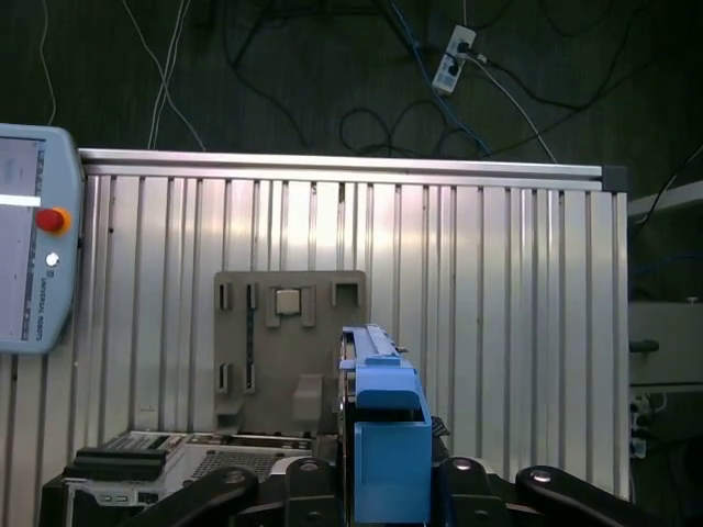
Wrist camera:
Depth estimate for point [699, 357], please.
[1] 0.51 metres
[2] 0.24 metres
[3] 1.10 metres
3
How far from the camera would you say point [310, 46] is?
[1] 1.02 metres
[2] 1.48 metres
[3] 0.71 metres
[4] 2.14 metres
2
So how far away from us is point [208, 190] in this picture?
[1] 2.67 metres
[2] 0.61 metres
[3] 1.28 metres
2
Point [108, 242] — depth?
[1] 0.60 metres
[2] 0.39 metres
1
Please report the distance between the lens and point [47, 321].
[1] 0.08 metres
[2] 0.30 metres
[3] 0.16 metres
[4] 0.55 metres
4
Please tell me the depth of point [32, 496] as seen from the camera.
[1] 1.12 metres
[2] 0.58 metres
[3] 2.16 metres
2
What is the depth value of point [100, 211]?
[1] 0.60 metres
[2] 0.18 metres
[3] 0.33 metres
[4] 0.10 metres
1
